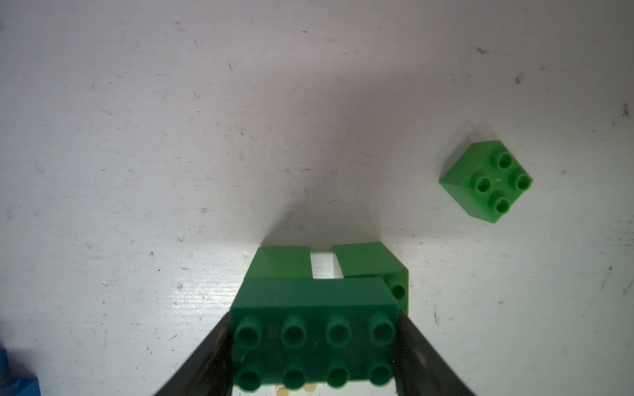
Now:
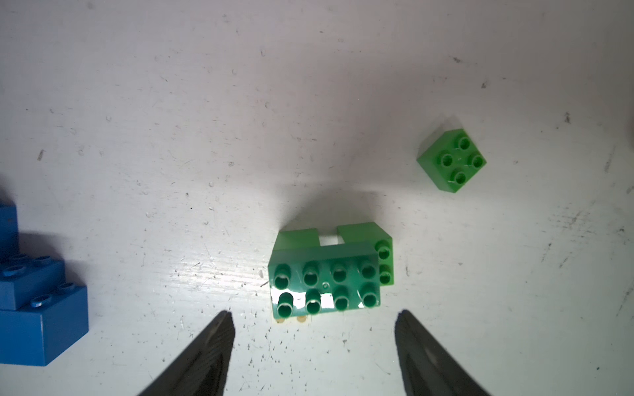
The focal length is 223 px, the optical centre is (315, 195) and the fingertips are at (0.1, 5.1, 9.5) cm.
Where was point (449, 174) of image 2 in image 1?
[486, 200]
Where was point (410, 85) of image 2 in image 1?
[425, 89]
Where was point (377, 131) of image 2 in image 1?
[387, 151]
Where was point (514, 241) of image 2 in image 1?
[566, 268]
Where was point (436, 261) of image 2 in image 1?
[470, 302]
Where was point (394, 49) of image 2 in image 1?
[400, 45]
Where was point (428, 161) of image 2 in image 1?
[457, 184]
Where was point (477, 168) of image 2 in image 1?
[522, 190]
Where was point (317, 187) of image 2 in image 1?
[316, 228]
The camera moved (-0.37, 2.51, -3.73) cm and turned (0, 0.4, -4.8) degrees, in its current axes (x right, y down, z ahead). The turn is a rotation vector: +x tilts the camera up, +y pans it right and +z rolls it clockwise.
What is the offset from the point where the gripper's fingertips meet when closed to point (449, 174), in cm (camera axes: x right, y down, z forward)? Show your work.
In image 1: (486, 200)
Lens distortion: small
With the camera's turn undone = (486, 200) rotated by (0, -0.4, 4.8) degrees = (483, 214)
Disparity in y = 214 - 174 = 40 px
Pixels from centre = 214 - 195 = 19 px
Depth = (focal length * move down - pixels from centre * move ahead) / disparity = (223 * 2.51 - 19 * (-3.73)) / 40 = (559.73 - (-70.87)) / 40 = 630.6 / 40 = 15.8 cm
Right of the camera = (x - centre x) * depth / focal length = (449 - 315) * 15.8 / 223 = 9.5 cm
Down from the camera = (y - centre y) * depth / focal length = (174 - 195) * 15.8 / 223 = -1.5 cm
From the fingertips = (right, down, depth) - fingertips = (9.5, -1.5, 15.8) - (0.1, 5.1, 9.5) = (9.4, -6.6, 6.3) cm
Between the fingers? no
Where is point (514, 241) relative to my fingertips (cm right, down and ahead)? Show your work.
In image 1: (566, 268)
Lens distortion: small
With the camera's turn undone = (566, 268) rotated by (0, -0.4, 4.8) degrees = (556, 288)
Disparity in y = 288 - 241 = 47 px
Pixels from centre = 288 - 195 = 93 px
Depth = (focal length * move down - pixels from centre * move ahead) / disparity = (223 * 2.51 - 93 * (-3.73)) / 47 = (559.73 - (-346.89)) / 47 = 906.62 / 47 = 19.3 cm
Right of the camera: about 17.3 cm
Down from the camera: about 3.7 cm
From the fingertips = (right, down, depth) - fingertips = (17.3, 3.7, 19.3) - (0.1, 5.1, 9.5) = (17.2, -1.4, 9.8) cm
Between the fingers? no
